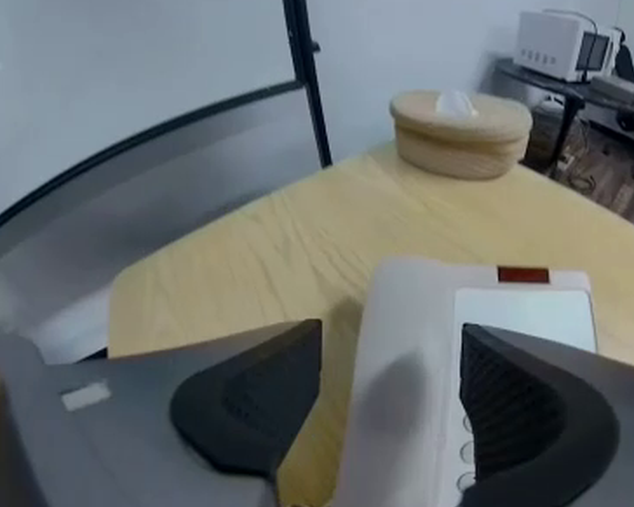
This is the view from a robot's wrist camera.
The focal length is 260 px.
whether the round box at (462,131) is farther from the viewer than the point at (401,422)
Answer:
yes
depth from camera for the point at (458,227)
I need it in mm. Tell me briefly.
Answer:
The point at (458,227) is at a depth of 272 millimetres.
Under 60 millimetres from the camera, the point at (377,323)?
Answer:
no
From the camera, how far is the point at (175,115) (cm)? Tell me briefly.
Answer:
Relative to the camera, the point at (175,115) sits at a depth of 40.9 centimetres.
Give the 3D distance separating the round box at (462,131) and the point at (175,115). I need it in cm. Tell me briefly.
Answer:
The distance from the round box at (462,131) to the point at (175,115) is 45.4 centimetres.
